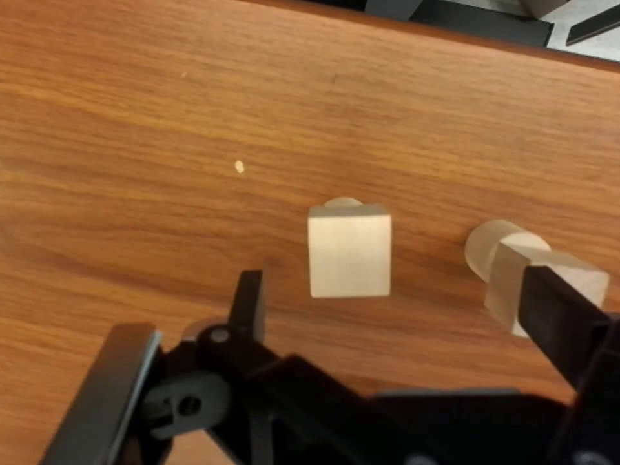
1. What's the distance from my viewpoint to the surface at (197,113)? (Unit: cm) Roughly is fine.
23 cm
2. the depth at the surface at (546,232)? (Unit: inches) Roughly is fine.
9 in
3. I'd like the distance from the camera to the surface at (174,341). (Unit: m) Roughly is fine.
0.25 m
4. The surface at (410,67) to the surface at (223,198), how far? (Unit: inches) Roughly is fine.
4 in
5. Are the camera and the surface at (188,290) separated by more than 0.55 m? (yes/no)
no
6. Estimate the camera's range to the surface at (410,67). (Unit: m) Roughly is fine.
0.22 m
